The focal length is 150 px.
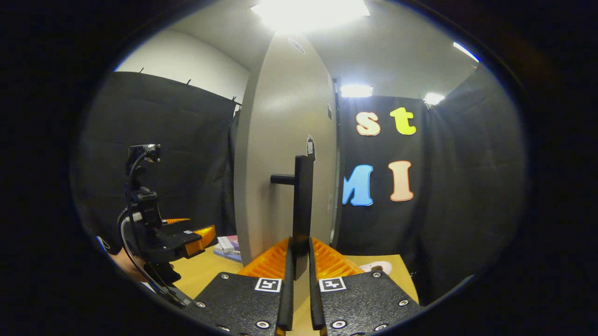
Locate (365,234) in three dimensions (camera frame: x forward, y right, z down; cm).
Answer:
(79.4, 40.8, 44.3)

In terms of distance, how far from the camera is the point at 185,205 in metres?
0.750

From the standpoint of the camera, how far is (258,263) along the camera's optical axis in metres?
0.087

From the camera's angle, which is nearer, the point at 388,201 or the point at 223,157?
the point at 388,201

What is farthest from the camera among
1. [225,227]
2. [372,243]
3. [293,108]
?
[225,227]

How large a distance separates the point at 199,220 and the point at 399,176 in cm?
139.1

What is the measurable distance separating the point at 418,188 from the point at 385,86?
3.431 ft

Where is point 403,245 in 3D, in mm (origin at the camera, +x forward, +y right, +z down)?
(680, 678, 550)

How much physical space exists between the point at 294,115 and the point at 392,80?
148.2cm

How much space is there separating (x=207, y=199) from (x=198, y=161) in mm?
312

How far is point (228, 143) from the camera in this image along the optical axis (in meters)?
1.075

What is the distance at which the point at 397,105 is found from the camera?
88.4cm

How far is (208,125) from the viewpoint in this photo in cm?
91.7

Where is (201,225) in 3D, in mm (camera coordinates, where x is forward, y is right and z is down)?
(821, -699, 430)

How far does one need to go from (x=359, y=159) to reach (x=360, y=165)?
1.71 inches

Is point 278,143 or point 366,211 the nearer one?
point 278,143

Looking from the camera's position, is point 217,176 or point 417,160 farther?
point 217,176

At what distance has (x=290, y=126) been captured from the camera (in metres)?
0.165

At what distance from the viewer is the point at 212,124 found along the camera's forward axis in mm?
950

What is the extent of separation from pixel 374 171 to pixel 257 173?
911mm

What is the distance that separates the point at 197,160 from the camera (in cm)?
85.5

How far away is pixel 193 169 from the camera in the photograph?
0.829m

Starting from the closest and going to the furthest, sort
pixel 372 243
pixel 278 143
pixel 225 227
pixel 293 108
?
pixel 278 143 < pixel 293 108 < pixel 372 243 < pixel 225 227
